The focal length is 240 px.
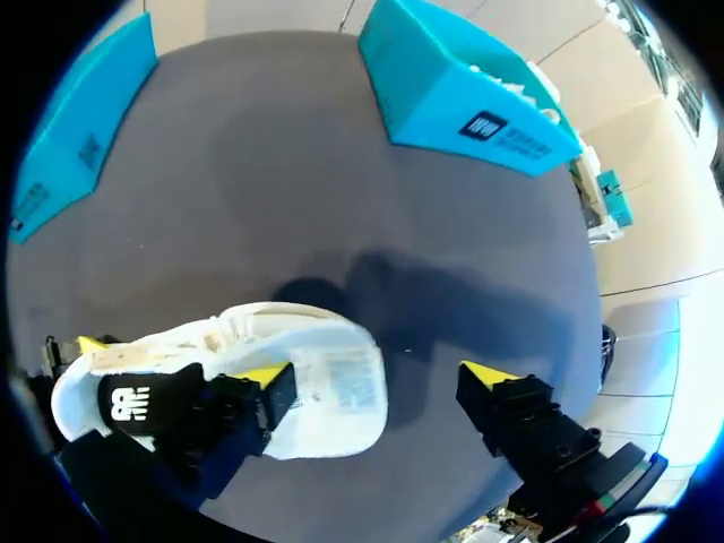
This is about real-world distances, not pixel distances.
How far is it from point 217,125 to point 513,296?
0.451 meters

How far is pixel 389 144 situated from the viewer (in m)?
0.265

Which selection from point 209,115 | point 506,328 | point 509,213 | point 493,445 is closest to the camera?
point 493,445

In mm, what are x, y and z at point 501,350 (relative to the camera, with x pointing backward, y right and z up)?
(-287, 170, -99)

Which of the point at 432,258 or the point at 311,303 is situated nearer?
the point at 311,303

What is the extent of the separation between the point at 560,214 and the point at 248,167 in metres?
0.607

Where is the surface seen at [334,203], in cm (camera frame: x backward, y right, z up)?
(-22.8, -4.4, 7.5)

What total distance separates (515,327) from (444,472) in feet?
0.752

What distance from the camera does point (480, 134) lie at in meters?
0.254

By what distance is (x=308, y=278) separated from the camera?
21.0 centimetres

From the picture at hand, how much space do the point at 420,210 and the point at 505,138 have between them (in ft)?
0.594

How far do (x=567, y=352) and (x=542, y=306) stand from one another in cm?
16.0

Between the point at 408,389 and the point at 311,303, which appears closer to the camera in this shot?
the point at 311,303

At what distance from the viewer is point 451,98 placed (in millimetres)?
189

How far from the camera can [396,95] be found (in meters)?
0.228

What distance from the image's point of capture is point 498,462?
0.264 metres

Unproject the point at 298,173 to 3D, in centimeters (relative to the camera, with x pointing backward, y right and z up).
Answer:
(-21.8, -8.2, 10.7)

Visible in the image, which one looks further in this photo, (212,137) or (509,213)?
(509,213)

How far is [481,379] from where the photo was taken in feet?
0.282

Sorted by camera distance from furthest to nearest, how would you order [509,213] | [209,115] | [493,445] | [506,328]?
[509,213]
[506,328]
[209,115]
[493,445]

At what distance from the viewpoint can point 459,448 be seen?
24.2cm

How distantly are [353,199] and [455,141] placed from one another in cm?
17.0

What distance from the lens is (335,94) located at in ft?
0.815
